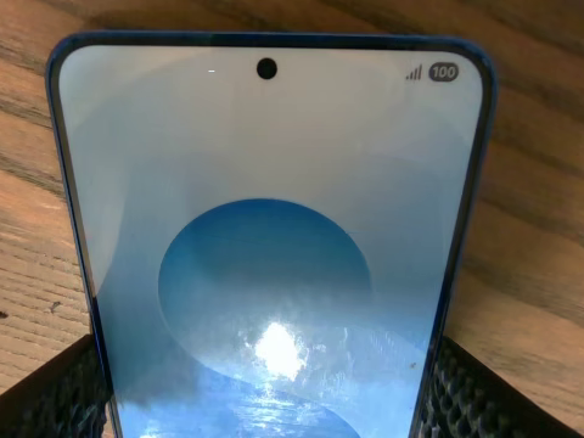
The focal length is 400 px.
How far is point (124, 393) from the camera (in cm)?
9.1
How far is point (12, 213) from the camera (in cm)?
8.4
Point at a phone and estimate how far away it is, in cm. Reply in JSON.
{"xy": [271, 152], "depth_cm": 6.6}
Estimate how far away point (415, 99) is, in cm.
6.2
